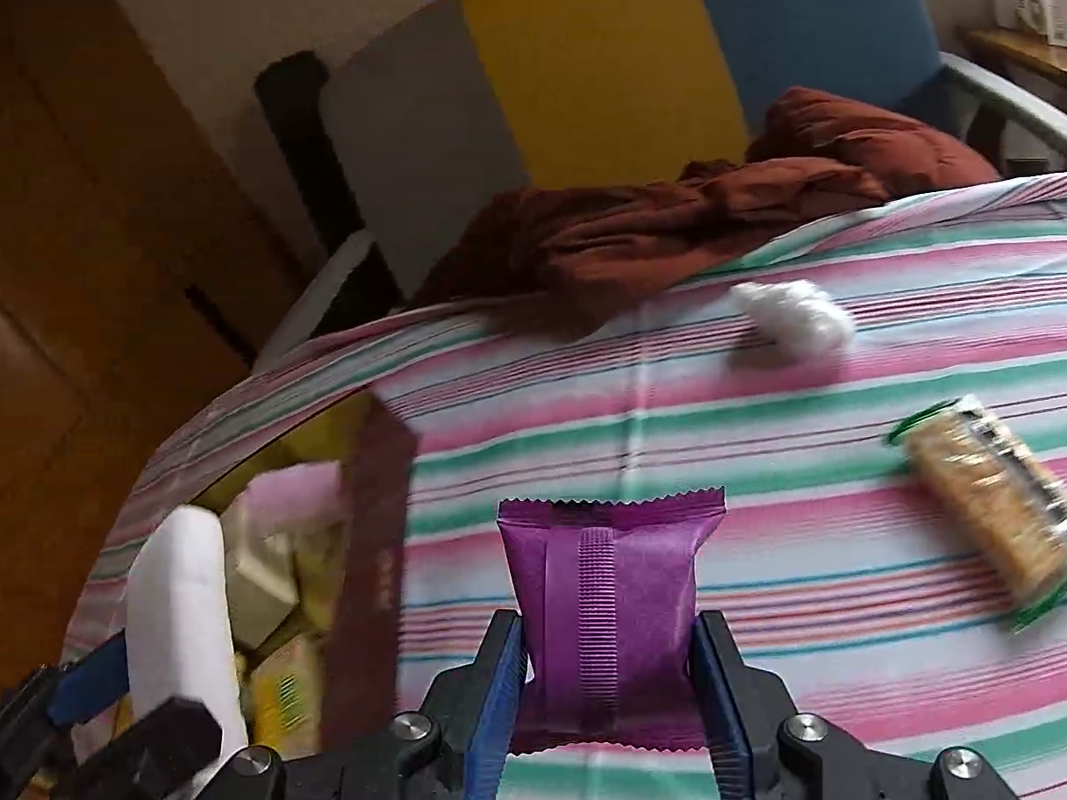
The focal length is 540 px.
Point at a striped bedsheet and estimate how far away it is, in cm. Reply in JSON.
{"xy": [884, 738], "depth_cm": 15.8}
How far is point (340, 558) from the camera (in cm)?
23.8
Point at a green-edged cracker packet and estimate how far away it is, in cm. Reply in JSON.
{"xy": [1001, 517], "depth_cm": 17.1}
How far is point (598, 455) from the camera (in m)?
0.288
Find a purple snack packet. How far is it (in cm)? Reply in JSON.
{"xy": [611, 561], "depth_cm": 11.6}
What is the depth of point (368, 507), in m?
0.274
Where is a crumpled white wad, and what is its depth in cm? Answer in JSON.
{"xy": [795, 316], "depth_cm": 26.5}
